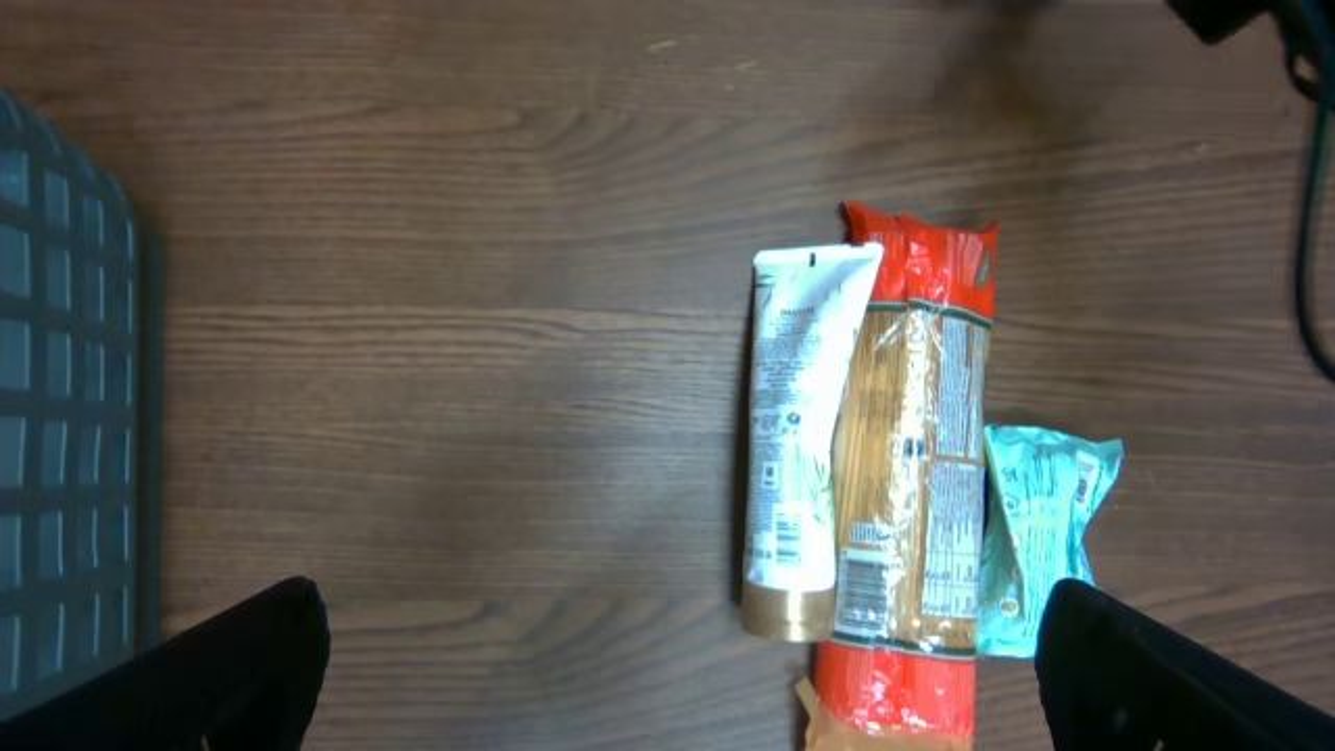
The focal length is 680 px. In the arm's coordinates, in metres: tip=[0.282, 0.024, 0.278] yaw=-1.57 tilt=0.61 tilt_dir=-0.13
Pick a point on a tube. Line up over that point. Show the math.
Tube: pixel (814, 280)
Where the gripper would land: (622, 514)
Gap right in the picture ~ 0.103 m
Gap up in the picture ~ 0.128 m
Picture right, in the arm's axes = (cos(yaw), sin(yaw)) = (cos(-1.57), sin(-1.57)) = (0.001, -1.000)
Picture up, in the arm's axes = (-sin(yaw), cos(yaw)) = (1.000, 0.001)
Move = gap right * picture right + gap up * picture up = 0.103 * (0.001, -1.000) + 0.128 * (1.000, 0.001) = (0.128, -0.103) m
Goal = tip + move = (0.282, 0.024) + (0.128, -0.103) = (0.410, -0.079) m
Distance to move = sqrt(0.128**2 + (-0.103)**2) = 0.164 m
Lined up already (within 0.02 m)? 0.164 >= 0.02, so no
